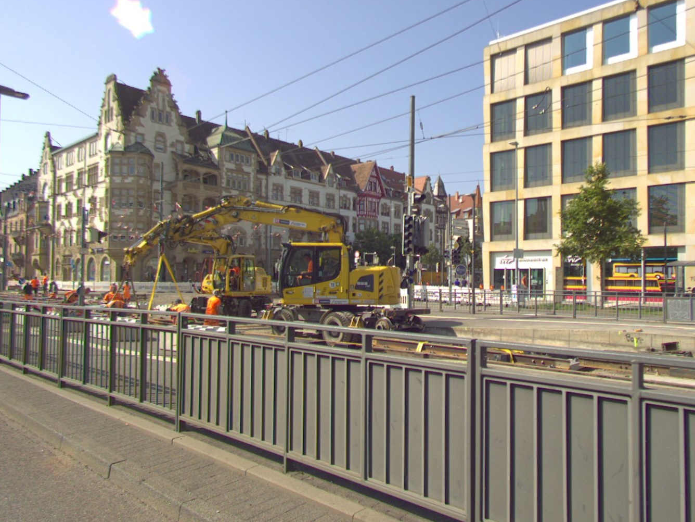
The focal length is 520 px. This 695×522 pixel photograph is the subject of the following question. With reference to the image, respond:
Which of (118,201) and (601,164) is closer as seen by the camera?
(601,164)

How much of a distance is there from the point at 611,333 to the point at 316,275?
824cm

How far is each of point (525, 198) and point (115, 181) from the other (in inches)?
1783

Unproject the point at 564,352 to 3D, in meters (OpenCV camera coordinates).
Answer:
(5.02, 2.05, 11.66)

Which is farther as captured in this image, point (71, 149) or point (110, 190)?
point (71, 149)

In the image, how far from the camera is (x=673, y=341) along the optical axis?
35.9ft

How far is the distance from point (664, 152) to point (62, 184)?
237 ft

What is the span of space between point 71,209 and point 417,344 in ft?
227

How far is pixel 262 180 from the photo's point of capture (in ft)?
241

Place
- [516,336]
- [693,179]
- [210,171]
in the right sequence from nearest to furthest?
[516,336] < [693,179] < [210,171]

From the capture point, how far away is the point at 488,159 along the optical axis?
1543 inches

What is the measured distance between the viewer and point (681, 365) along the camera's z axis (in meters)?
10.0

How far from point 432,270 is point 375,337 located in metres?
61.7

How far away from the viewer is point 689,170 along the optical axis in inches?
1162

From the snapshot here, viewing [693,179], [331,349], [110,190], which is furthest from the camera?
[110,190]

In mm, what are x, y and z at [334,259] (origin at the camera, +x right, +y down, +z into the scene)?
(-359, -56, 15792)

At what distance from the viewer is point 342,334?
14951mm

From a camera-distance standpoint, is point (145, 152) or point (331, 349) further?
point (145, 152)

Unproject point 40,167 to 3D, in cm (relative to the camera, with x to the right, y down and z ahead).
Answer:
(-4444, -1320, 7909)

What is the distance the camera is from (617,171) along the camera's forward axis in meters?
32.7

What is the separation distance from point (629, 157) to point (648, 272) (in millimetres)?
7270

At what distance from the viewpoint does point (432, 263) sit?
75.0 meters

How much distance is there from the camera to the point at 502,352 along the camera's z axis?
1142 cm
